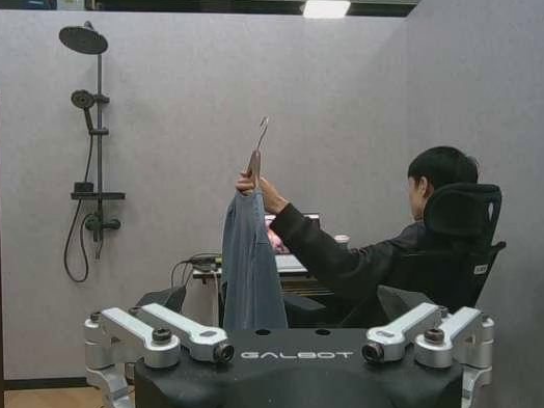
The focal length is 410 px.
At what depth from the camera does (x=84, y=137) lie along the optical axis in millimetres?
2272

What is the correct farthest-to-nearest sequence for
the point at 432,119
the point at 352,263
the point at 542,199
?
the point at 432,119 → the point at 542,199 → the point at 352,263

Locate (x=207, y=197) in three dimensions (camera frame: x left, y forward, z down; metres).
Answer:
(0.374, 2.339, -0.037)

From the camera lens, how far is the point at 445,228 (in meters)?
1.091

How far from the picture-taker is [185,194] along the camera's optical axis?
7.637ft

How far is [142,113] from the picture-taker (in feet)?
7.548

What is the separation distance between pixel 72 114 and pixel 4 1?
3.197m

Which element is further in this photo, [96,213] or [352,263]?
[96,213]

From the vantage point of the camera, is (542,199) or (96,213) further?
(96,213)

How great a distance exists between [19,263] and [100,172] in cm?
69.5

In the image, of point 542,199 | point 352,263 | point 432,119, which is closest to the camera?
point 352,263

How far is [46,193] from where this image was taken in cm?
225.7

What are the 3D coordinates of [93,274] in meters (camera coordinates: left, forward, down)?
(1.014, 2.287, 0.402)

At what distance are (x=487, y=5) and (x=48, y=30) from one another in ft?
7.336

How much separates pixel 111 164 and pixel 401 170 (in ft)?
5.547

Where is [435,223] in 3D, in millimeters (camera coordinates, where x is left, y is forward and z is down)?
(-442, 1106, 53)

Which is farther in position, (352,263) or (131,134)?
(131,134)

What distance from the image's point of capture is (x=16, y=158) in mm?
2240

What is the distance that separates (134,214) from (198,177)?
1.392 ft

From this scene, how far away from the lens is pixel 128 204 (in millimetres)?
2300

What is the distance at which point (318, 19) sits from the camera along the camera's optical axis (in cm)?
237.9

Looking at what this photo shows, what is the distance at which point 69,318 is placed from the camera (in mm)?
2278

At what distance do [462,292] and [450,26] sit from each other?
4.565ft
